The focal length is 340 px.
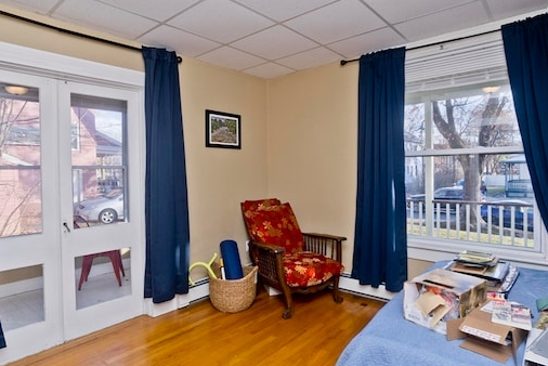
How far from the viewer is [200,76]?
3.37 m

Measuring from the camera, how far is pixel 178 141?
3064 mm

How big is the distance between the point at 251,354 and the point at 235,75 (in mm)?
2753

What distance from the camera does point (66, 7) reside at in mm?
2229

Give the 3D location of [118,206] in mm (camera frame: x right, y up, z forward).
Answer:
(-1340, -200, 2896)

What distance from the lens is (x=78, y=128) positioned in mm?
2655

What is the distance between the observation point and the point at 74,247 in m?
2.63

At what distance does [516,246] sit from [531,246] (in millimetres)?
264

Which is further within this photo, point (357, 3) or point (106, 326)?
point (106, 326)

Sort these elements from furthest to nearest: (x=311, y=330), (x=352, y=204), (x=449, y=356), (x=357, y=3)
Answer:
(x=352, y=204) → (x=311, y=330) → (x=357, y=3) → (x=449, y=356)

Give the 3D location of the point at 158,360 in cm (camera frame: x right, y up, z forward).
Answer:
(-79, -122, 233)

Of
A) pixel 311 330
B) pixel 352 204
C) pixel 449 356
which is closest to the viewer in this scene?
pixel 449 356

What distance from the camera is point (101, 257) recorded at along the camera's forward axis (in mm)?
2819

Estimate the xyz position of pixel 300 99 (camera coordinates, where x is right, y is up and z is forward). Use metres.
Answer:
(0.30, 0.94, 3.79)

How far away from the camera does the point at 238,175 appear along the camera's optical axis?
3.76 meters

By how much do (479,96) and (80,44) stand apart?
3.25 meters

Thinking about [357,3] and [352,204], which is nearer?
[357,3]

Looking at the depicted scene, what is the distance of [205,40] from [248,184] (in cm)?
163

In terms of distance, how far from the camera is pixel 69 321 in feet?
8.53

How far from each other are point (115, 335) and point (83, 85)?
2.00 m

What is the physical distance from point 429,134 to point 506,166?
0.66 meters

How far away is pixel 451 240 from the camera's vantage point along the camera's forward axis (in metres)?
3.02

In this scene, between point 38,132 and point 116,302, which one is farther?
point 116,302
